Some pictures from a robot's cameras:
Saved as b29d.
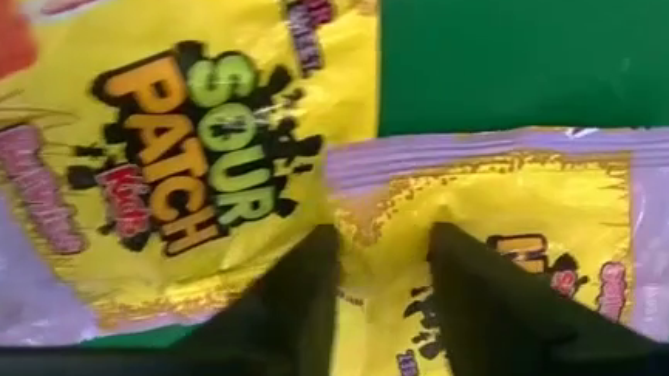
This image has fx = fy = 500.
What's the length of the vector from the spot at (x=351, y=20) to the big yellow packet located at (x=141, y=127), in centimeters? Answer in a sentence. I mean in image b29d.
The real-world distance between the spot at (x=351, y=20) and the big yellow packet located at (x=141, y=127) is approximately 4 cm.
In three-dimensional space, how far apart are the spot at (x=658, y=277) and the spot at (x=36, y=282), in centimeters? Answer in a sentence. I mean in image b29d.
The spot at (x=658, y=277) and the spot at (x=36, y=282) sit about 13 cm from each other.
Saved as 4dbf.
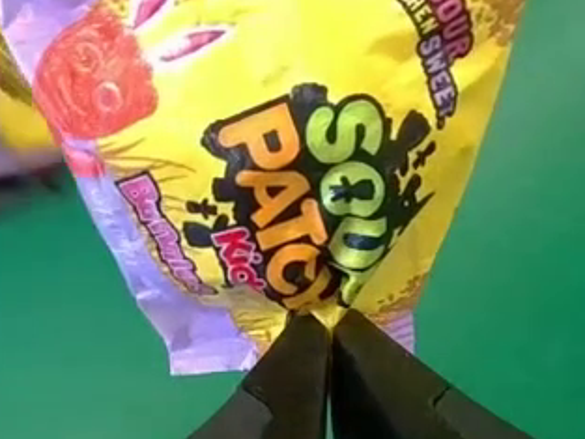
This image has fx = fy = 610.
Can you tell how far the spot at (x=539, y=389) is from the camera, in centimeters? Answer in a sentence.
The range from the camera to the spot at (x=539, y=389) is 33 cm.
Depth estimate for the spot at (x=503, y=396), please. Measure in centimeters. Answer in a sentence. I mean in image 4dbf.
The spot at (x=503, y=396) is at a depth of 33 cm.
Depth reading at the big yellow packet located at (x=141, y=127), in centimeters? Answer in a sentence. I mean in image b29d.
In camera coordinates, the big yellow packet located at (x=141, y=127) has a depth of 8 cm.
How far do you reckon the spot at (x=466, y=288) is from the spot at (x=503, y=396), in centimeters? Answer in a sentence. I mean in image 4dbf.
The estimated distance from the spot at (x=503, y=396) to the spot at (x=466, y=288) is 6 cm.
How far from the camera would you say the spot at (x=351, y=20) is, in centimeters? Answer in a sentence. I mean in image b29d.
Seen from the camera, the spot at (x=351, y=20) lies at a depth of 8 cm.
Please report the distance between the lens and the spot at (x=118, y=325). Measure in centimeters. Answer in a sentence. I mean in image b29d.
The camera is separated from the spot at (x=118, y=325) by 10 cm.
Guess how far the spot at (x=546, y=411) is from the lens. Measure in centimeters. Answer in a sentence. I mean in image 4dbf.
The spot at (x=546, y=411) appears at a camera distance of 33 cm.
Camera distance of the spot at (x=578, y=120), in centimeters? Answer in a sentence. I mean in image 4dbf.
Measured from the camera, the spot at (x=578, y=120) is 33 cm away.
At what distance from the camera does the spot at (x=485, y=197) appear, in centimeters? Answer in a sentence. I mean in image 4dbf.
The camera is separated from the spot at (x=485, y=197) by 33 cm.
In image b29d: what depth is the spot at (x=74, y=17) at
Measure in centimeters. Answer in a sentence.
The camera's distance to the spot at (x=74, y=17) comes out to 7 cm.
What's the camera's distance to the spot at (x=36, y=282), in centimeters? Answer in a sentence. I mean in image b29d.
The distance between the lens and the spot at (x=36, y=282) is 9 cm.
